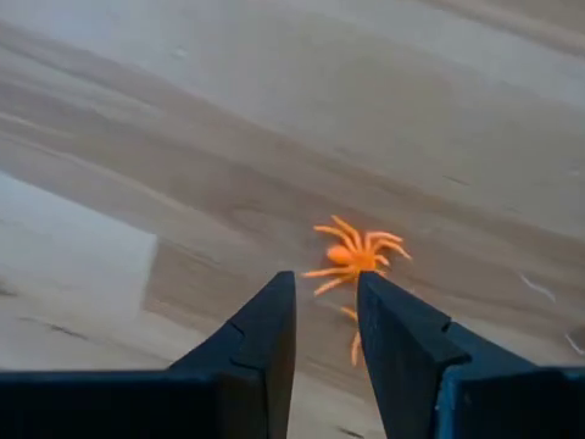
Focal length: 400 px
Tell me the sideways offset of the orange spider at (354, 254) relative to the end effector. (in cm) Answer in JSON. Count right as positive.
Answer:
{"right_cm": 1.1}
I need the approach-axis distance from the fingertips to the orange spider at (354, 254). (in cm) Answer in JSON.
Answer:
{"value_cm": 3.2}
